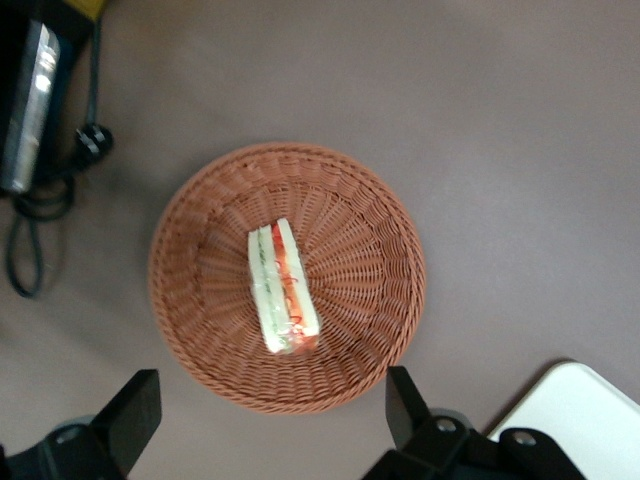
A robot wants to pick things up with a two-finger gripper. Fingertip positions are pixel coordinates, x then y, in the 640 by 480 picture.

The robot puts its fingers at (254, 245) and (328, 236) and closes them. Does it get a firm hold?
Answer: No

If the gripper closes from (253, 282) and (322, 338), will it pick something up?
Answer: No

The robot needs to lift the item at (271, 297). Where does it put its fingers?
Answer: [[242, 318], [330, 292]]

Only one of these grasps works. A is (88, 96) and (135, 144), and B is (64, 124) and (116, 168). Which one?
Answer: B

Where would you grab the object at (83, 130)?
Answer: [[68, 119], [115, 166]]

